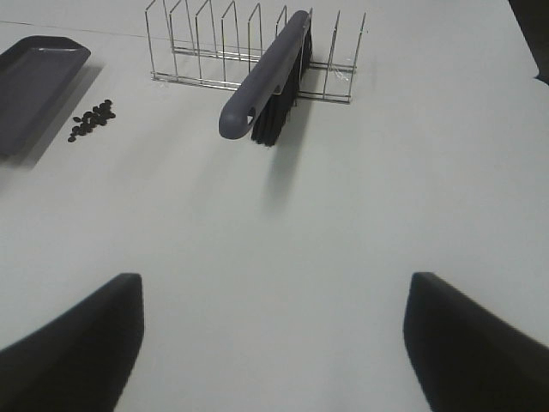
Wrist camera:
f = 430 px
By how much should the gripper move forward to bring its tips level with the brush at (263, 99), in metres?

~0.328 m

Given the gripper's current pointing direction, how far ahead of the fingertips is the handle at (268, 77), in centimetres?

~35.5 cm

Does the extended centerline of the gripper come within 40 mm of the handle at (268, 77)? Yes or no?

Yes

